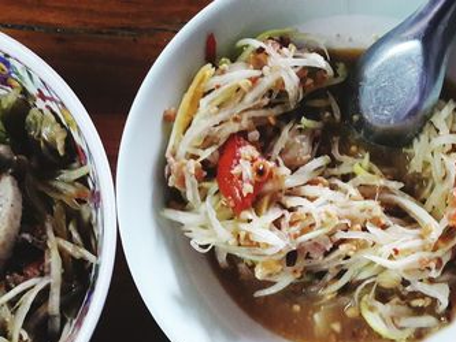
How wide is the sliced tomato at pixel 234,174 from the gripper's point of view, in millimeters? Tell me briefly.
21 mm wide.
From where this photo was taken, how far away is the sliced tomato at pixel 234,174, in millimeters? Tell me briefly.
541 mm from the camera.
